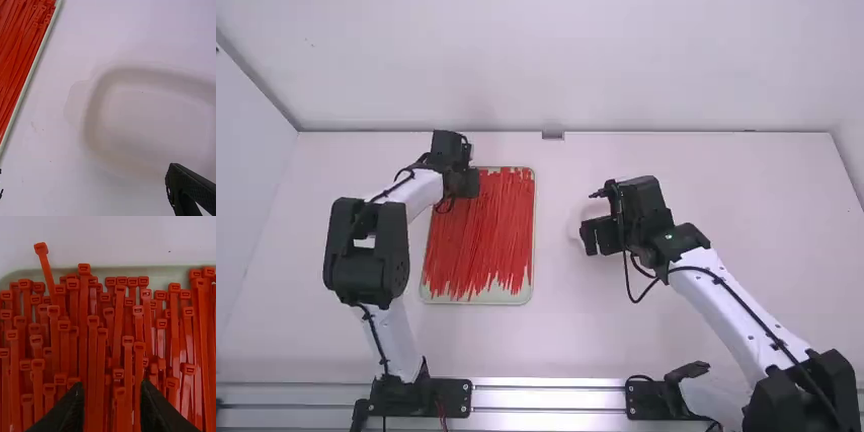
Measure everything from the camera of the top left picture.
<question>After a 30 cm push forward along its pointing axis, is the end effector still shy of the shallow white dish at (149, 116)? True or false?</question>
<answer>False</answer>
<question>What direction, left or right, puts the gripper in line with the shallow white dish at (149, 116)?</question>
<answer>right</answer>
